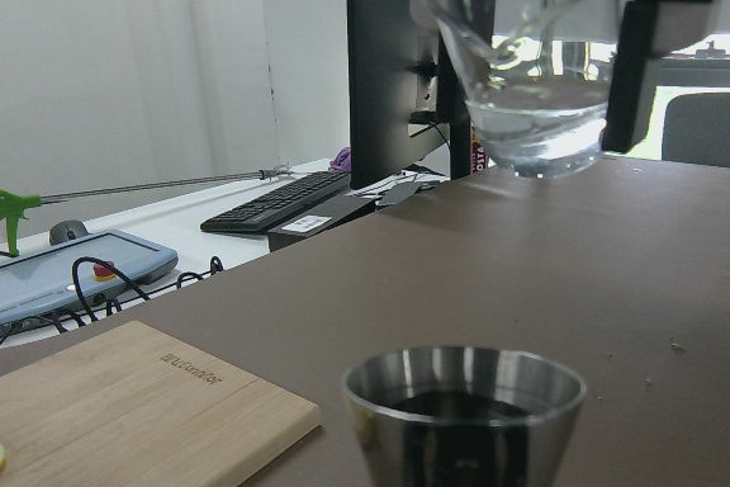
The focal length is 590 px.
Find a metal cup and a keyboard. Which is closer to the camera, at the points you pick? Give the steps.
Metal cup: at (463, 429), depth ~ 9.3 cm
Keyboard: at (271, 209), depth ~ 118.8 cm
Comparison: 9.3 < 118.8
Closer to the camera: metal cup
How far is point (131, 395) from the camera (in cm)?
44.1
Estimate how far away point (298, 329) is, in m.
0.567
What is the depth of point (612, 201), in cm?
94.8
